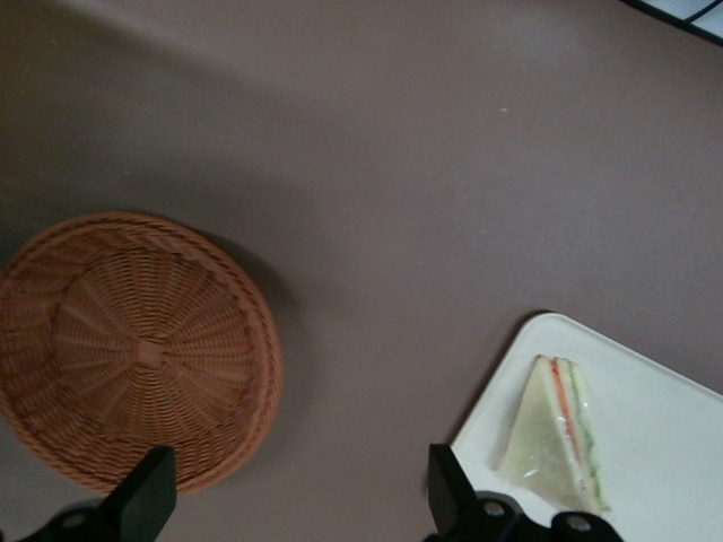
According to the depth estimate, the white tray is 48 cm from the camera.
